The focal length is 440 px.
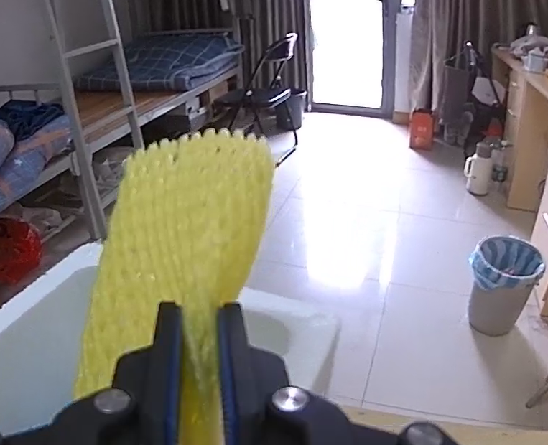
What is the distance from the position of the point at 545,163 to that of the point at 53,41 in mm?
2343

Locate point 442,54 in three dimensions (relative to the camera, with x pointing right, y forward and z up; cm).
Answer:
(124.9, 283.4, 116.6)

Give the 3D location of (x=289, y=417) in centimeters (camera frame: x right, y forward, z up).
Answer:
(0.4, 7.6, -3.6)

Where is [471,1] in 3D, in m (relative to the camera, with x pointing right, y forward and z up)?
(1.493, 2.667, 1.535)

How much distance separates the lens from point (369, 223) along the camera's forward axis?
2077 millimetres

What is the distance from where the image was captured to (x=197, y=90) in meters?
2.757

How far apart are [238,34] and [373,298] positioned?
242.3 centimetres

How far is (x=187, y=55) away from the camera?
9.616ft

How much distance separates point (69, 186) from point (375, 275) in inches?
63.02

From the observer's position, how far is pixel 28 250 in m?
1.508

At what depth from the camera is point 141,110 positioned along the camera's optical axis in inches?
87.89

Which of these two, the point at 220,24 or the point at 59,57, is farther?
the point at 220,24

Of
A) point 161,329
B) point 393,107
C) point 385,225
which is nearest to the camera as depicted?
point 161,329

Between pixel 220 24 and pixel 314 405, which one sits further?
pixel 220 24

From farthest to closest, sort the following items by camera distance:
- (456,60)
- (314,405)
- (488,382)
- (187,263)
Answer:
(456,60) > (488,382) > (187,263) > (314,405)

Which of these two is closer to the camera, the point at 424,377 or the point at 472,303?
the point at 424,377

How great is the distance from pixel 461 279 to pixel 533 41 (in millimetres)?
1549

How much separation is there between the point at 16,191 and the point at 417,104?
110.03 inches

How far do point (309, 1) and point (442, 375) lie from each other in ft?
9.448

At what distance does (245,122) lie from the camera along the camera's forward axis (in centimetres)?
314.8

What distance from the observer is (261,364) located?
9.5 centimetres

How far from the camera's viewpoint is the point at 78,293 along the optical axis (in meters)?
0.256

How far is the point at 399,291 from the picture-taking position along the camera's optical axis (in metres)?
1.647
